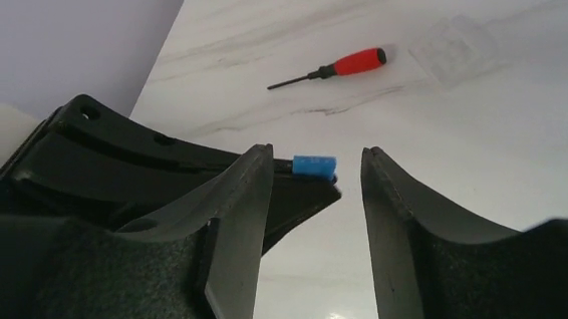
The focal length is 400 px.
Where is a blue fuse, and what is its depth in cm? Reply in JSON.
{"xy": [322, 167], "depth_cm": 18.0}
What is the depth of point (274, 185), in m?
0.173
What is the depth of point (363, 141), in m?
0.415
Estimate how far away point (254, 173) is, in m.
0.114
